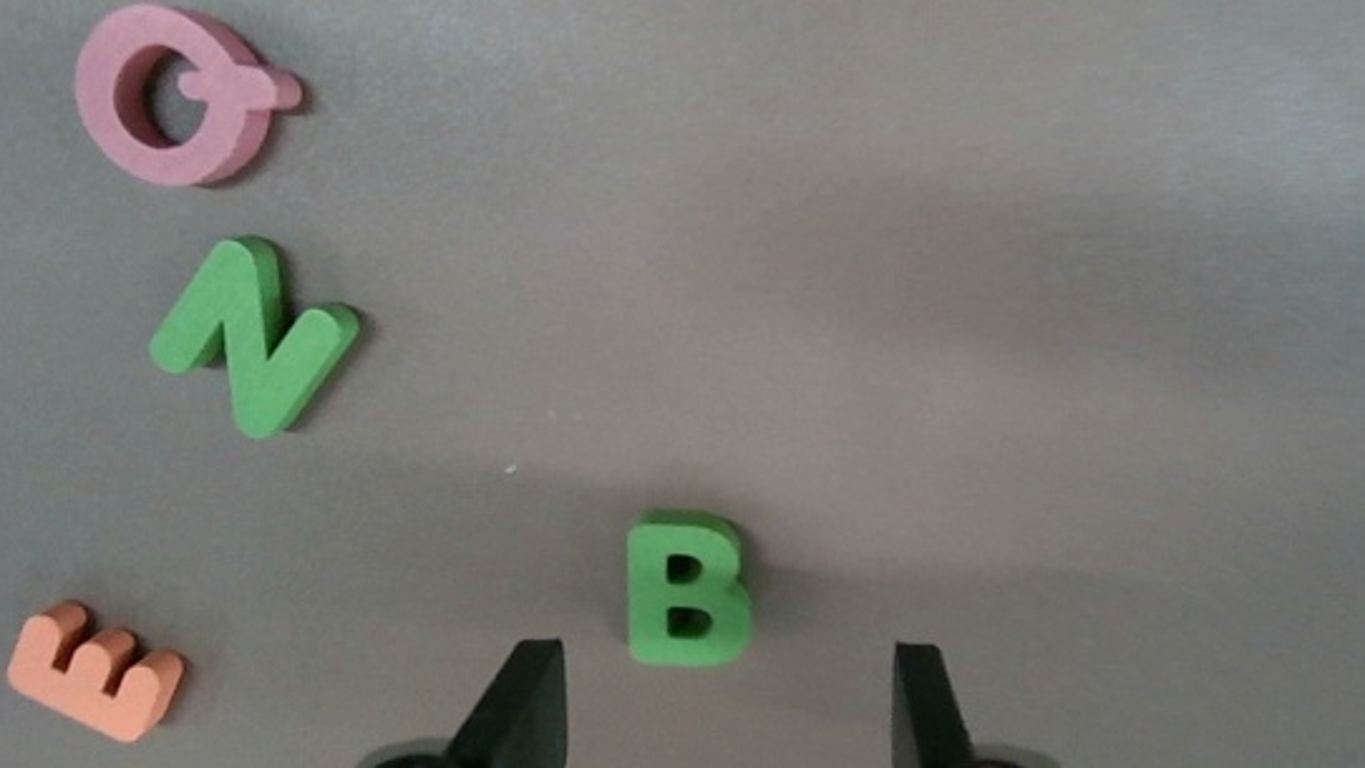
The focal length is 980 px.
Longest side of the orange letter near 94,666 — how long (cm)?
Looks like 3.5 centimetres.
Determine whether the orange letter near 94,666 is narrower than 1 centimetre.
no
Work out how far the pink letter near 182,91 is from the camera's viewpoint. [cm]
Maybe 17.9 centimetres.
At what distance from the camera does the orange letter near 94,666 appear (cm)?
Maybe 20.8 centimetres.
